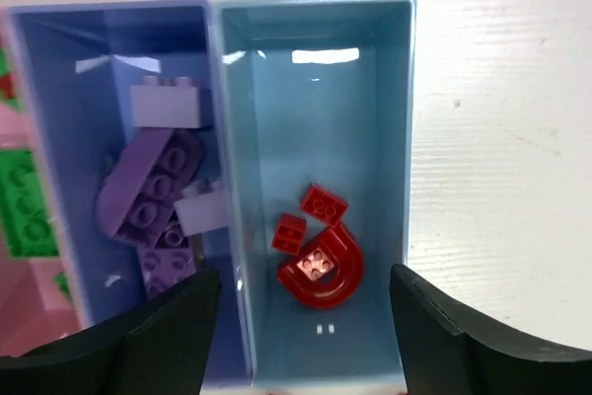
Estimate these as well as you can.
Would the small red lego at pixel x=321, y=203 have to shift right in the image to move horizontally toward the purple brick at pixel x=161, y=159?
No
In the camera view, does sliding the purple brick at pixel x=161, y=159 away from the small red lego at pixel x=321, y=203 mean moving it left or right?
Left
